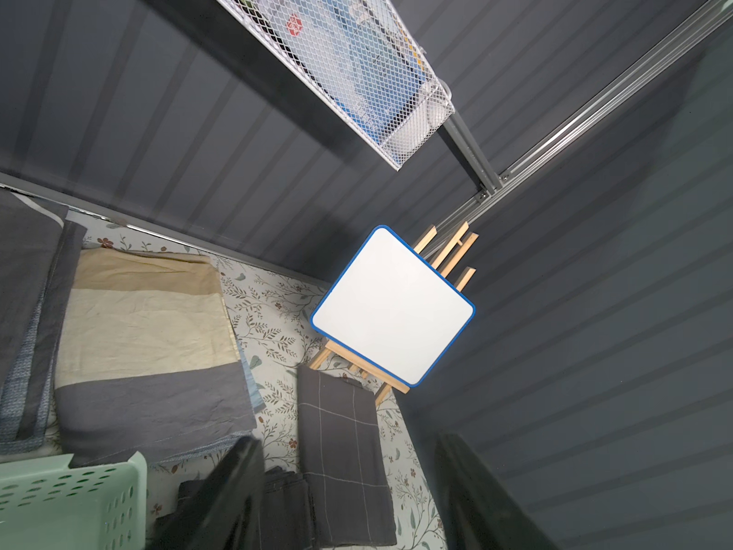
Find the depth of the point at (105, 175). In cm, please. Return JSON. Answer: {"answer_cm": 43}
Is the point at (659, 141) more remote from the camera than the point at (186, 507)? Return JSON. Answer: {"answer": true}
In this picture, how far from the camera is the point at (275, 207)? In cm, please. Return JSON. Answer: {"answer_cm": 60}
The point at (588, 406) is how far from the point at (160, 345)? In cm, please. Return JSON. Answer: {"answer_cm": 71}
